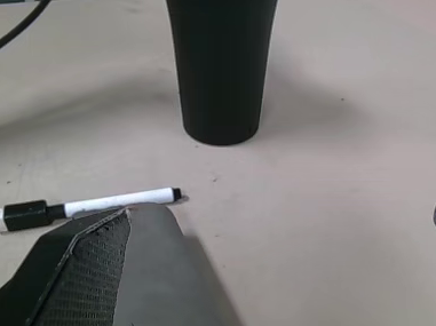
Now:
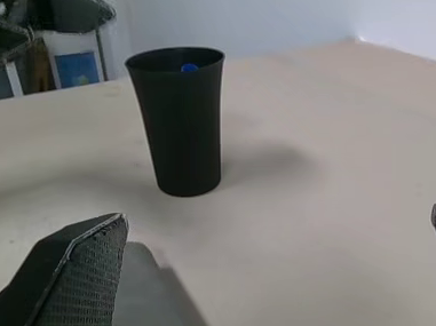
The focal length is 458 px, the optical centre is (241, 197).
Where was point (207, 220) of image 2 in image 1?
[242, 177]
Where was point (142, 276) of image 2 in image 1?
[164, 250]
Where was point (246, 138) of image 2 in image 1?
[289, 79]
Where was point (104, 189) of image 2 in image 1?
[121, 126]
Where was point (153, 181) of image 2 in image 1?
[180, 124]
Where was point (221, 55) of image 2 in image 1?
out of view
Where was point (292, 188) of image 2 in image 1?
[343, 145]
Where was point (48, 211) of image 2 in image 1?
[54, 148]
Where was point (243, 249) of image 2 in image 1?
[284, 219]
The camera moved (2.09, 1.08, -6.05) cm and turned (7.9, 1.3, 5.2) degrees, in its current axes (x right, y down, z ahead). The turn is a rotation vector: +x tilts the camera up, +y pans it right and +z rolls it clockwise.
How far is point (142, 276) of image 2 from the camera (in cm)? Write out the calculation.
Same point in image 1: (164, 250)
Lens distortion: small
Corrected for the turn = (164, 250) rotated by (-7.9, -1.3, -5.2) degrees = (159, 323)
Parallax in y = 323 - 276 = 47 px
Pixels from centre = 323 - 197 = 126 px
Depth = (focal length * move down - pixels from centre * move ahead) / parallax = (458 * 1.08 - 126 * (-6.05)) / 47 = (494.64 - (-762.3)) / 47 = 1256.94 / 47 = 26.7 cm
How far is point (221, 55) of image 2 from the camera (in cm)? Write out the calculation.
Same point in image 1: out of view, so can't triangulate
Depth by eye ~ 37.1 cm
